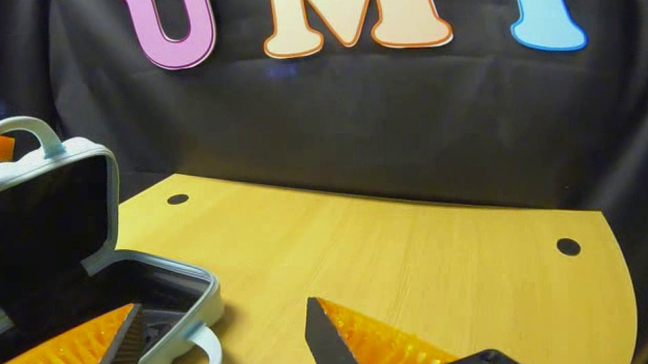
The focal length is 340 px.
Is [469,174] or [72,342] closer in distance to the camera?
[72,342]

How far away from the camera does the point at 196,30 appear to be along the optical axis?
0.588 meters

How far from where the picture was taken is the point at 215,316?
14.06 inches

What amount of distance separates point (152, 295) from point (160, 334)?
0.257 ft

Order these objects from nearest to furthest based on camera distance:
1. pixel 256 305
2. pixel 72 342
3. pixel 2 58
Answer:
pixel 72 342, pixel 256 305, pixel 2 58

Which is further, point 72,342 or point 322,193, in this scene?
point 322,193

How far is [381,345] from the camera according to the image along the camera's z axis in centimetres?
10.9

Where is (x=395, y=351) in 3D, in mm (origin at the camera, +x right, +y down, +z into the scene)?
(31, 67, 105)

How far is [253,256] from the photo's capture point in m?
0.508

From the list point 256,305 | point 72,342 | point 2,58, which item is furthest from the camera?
point 2,58

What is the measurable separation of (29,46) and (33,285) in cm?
85.8

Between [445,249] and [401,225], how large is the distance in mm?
99

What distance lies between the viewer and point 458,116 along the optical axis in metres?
0.586

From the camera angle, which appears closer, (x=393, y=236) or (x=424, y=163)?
(x=393, y=236)

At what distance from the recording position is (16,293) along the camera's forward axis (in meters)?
0.245

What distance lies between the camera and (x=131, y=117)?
761 millimetres

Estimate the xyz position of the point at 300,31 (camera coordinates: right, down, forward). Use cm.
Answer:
(-2.7, -32.0, 57.9)

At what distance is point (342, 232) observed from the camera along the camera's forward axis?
0.568 m

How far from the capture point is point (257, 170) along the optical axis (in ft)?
2.391

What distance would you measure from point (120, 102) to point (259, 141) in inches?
16.59

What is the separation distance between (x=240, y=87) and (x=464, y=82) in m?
0.447

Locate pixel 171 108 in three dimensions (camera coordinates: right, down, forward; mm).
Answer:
(-350, -199, 706)

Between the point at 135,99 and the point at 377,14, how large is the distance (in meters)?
0.623
